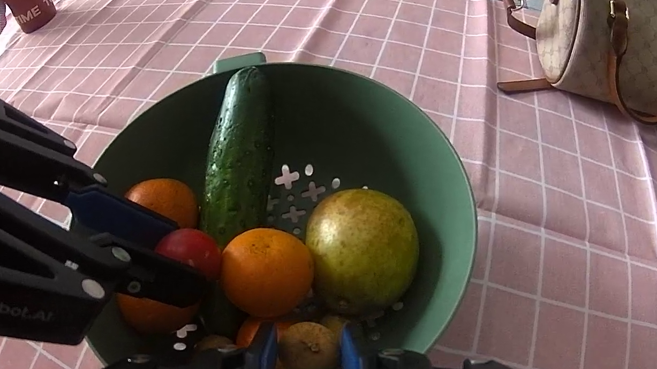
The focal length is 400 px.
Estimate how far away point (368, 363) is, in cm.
10.1
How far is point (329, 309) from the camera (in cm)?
19.0
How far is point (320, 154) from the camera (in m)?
0.26
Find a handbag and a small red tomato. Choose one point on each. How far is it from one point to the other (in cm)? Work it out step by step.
Handbag: pixel (618, 37), depth: about 23.3 cm
Small red tomato: pixel (193, 247), depth: about 16.6 cm
Offset across the image: about 35.6 cm
Depth offset = 23.3 - 16.6 = 6.7 cm
Distance = sqrt(offset across the image^2 + depth offset^2) = sqrt(35.6^2 + 6.7^2) = 36.2 cm
